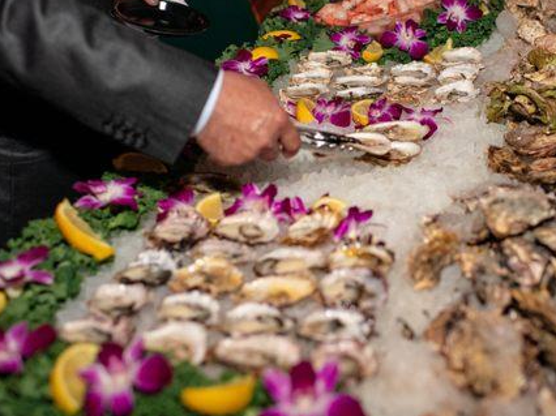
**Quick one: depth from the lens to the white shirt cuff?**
The distance between the lens and the white shirt cuff is 1185 mm.

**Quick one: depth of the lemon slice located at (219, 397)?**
The distance between the lens and the lemon slice located at (219, 397) is 970 mm.

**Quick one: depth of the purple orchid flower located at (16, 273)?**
The distance between the lens and the purple orchid flower located at (16, 273) is 1127 mm.

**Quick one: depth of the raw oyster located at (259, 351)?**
The distance between the lens and the raw oyster located at (259, 351) is 1038 mm.

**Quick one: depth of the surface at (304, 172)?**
The distance between the lens and the surface at (304, 172) is 1354 mm.

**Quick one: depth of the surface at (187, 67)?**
The distance between the lens and the surface at (187, 67) is 1175 mm.

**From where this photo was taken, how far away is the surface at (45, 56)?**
In this image, the depth of the surface at (45, 56) is roughly 1140 mm.

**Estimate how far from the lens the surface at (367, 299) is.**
The distance between the lens and the surface at (367, 299) is 1101 mm.

